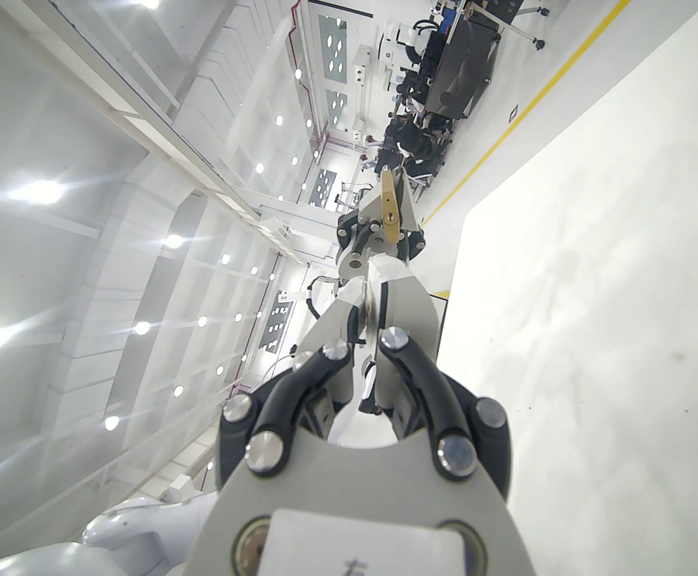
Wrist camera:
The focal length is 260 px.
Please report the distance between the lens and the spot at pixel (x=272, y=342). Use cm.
755.8 centimetres

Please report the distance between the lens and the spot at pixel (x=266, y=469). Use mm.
66 millimetres

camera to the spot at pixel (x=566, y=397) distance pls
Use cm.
26.7 centimetres

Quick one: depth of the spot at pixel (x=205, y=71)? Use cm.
396.8 centimetres

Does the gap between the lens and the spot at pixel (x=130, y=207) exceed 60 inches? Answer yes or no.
Yes

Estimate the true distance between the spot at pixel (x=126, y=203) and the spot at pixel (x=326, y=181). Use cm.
498.7 centimetres

